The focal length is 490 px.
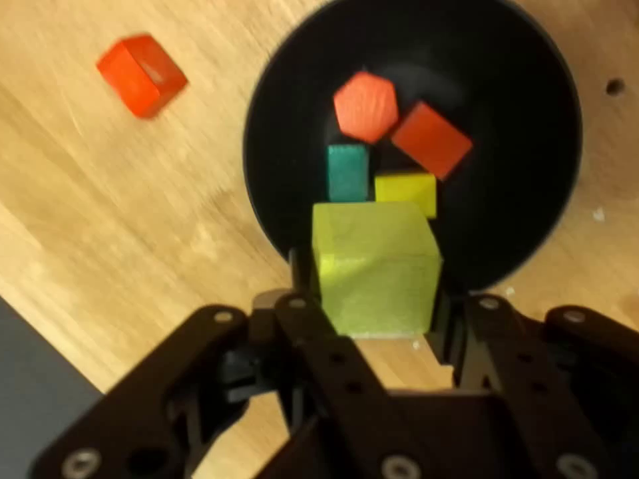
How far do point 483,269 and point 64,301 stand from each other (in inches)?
12.89

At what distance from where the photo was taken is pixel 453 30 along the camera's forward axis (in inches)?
10.69

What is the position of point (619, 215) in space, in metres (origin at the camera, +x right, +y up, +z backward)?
(0.188, 0.015, -0.323)

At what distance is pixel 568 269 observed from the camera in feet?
1.111

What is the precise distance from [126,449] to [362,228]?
0.099 meters

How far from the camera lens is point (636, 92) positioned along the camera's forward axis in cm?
29.7

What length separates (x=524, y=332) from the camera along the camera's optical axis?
0.113m

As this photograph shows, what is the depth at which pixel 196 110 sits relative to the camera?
0.327 m

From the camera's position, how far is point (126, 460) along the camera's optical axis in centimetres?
7.5

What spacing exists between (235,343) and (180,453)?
0.033m

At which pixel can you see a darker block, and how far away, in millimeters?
(432, 140), 278 millimeters

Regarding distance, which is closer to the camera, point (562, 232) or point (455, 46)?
point (455, 46)

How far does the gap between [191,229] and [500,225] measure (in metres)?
0.211

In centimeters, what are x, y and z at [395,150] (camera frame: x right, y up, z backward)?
(4.7, 5.6, -31.0)

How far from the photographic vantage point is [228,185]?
34.3 cm

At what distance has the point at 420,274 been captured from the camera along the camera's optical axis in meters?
0.145

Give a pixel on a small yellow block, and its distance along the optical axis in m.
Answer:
(407, 188), 0.295 m

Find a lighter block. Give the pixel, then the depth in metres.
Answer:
(365, 108), 0.286 metres

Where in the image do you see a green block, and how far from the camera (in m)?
(347,173), 0.296 m

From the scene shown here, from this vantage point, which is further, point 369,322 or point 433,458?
point 369,322

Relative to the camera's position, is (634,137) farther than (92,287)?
No
